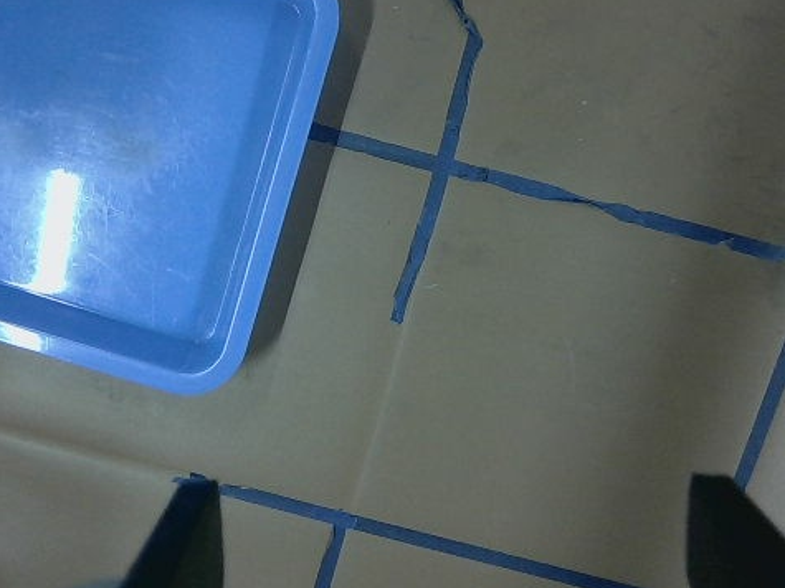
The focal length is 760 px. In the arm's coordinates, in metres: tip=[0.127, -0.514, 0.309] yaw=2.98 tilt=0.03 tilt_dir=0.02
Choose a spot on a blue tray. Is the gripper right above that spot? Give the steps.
Blue tray: at (95, 65)
Going straight down, the gripper lands at: (429, 262)
Error right in the image ≈ -0.198 m
Error up in the image ≈ 0.123 m
Image right, in the arm's axes = (cos(yaw), sin(yaw)) = (cos(2.98), sin(2.98)) = (-0.987, 0.161)
Image up, in the arm's axes = (-sin(yaw), cos(yaw)) = (-0.161, -0.987)
Move = error right × image right + error up × image up = -0.198 × (-0.987, 0.161) + 0.123 × (-0.161, -0.987) = (0.176, -0.153) m
Target = tip + move = (0.127, -0.514) + (0.176, -0.153) = (0.303, -0.667) m
Distance to move = √(0.176² + (-0.153)²) = 0.233 m
Lined up (within 0.02 m)? 0.233 ≥ 0.02, so no
